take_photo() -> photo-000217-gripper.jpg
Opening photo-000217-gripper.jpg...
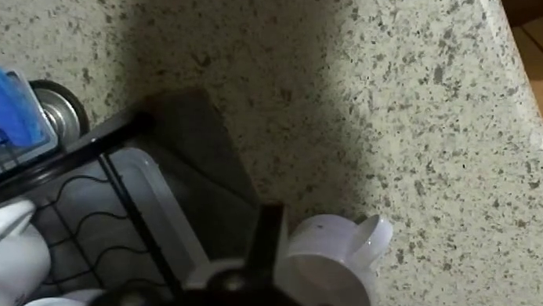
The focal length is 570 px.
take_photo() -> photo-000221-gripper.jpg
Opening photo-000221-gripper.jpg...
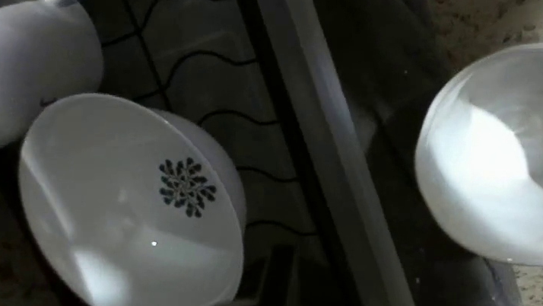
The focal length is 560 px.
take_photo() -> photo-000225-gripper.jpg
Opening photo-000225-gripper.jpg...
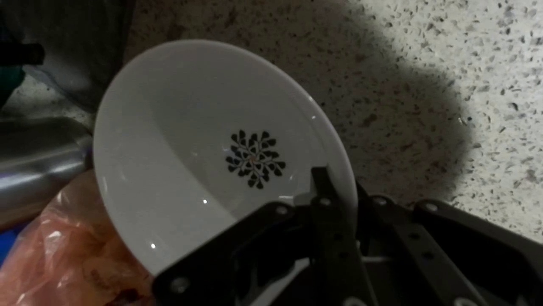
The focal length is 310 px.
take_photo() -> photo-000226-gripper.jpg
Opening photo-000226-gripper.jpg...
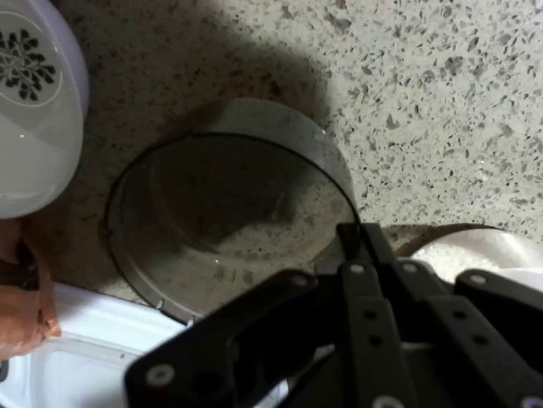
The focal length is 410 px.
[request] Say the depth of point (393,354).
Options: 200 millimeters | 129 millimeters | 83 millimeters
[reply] 83 millimeters
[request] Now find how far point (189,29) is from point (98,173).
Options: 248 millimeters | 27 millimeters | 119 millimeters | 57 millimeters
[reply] 119 millimeters
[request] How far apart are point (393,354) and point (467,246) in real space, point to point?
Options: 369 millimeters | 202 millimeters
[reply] 202 millimeters
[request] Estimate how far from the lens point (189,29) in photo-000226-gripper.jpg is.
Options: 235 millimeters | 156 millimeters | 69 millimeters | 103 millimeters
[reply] 235 millimeters
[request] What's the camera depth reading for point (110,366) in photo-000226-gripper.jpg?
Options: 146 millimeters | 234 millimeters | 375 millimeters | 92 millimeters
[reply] 375 millimeters
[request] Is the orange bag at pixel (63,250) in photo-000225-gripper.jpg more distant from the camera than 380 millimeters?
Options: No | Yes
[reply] No
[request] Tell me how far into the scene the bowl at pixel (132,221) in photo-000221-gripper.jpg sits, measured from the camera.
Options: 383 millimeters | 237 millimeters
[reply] 383 millimeters
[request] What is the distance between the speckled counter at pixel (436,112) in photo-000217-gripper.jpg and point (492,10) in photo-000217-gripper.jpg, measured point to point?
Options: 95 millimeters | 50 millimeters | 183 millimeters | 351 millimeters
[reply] 95 millimeters
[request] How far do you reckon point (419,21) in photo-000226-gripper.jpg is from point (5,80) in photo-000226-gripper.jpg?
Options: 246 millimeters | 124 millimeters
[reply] 246 millimeters
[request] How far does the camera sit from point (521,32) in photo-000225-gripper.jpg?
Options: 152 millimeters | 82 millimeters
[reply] 152 millimeters
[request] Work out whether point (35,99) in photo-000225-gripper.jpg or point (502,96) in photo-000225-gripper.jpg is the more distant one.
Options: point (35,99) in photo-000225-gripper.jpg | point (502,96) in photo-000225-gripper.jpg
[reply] point (35,99) in photo-000225-gripper.jpg
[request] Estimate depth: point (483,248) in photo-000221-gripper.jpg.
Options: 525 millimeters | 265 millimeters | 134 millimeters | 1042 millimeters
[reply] 265 millimeters
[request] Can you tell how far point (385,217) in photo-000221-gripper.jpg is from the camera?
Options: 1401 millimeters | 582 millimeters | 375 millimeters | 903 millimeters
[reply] 375 millimeters
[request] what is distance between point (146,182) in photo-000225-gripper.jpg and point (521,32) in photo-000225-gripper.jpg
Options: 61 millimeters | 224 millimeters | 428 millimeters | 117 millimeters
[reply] 224 millimeters
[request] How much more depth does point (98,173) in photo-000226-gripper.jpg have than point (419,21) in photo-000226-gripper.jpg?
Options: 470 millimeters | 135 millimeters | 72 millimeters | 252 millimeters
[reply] 72 millimeters
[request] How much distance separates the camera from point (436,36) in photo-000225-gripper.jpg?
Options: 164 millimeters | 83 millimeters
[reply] 164 millimeters
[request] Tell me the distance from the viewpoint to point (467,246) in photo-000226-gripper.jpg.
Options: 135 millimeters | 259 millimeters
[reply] 259 millimeters
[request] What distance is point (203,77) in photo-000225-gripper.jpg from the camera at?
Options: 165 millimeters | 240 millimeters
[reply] 165 millimeters
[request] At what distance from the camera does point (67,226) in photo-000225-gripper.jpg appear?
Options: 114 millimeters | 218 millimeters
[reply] 218 millimeters
